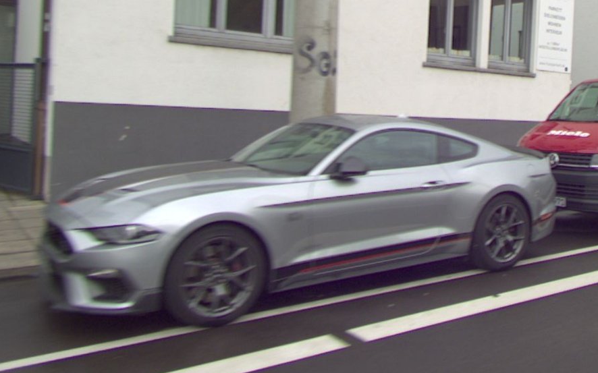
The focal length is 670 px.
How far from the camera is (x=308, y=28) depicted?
794cm

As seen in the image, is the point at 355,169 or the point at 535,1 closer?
the point at 355,169

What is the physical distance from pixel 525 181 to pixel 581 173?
62.4 inches

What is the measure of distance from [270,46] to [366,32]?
1.79 metres

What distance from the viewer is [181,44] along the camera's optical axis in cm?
962

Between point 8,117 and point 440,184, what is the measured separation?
6.41 m

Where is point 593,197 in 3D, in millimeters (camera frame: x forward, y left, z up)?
(7203, -3320, -142)

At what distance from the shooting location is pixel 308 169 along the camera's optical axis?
5.20 metres

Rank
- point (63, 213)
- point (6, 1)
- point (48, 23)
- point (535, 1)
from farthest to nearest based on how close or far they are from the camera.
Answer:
1. point (535, 1)
2. point (6, 1)
3. point (48, 23)
4. point (63, 213)

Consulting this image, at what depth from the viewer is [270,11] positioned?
33.8ft

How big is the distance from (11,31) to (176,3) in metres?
3.61

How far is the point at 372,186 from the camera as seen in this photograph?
17.4ft

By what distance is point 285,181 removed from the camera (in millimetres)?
5076

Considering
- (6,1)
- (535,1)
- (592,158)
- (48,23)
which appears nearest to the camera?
(592,158)

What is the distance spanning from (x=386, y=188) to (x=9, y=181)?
614cm

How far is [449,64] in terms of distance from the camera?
11923 mm

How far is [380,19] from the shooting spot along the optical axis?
36.5 ft

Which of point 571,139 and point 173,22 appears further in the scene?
point 173,22

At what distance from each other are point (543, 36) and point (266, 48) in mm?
6225

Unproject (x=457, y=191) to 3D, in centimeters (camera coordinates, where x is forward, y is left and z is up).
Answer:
(573, -138, -5)

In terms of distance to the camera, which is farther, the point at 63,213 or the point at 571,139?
the point at 571,139

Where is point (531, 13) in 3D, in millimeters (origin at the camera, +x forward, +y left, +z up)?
(13016, -4792, 3409)

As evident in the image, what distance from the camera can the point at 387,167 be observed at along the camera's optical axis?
5429 millimetres
